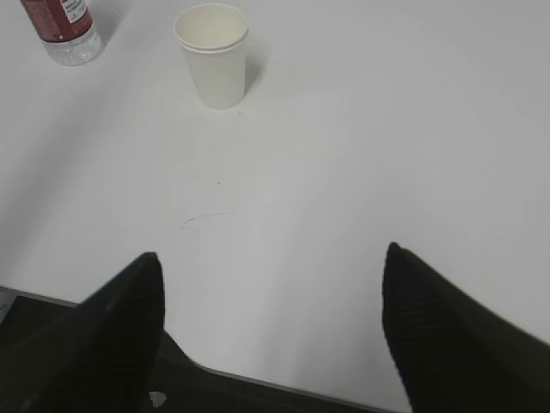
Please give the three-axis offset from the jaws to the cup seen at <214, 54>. Left 4.9cm / up 2.5cm / forward 31.5cm
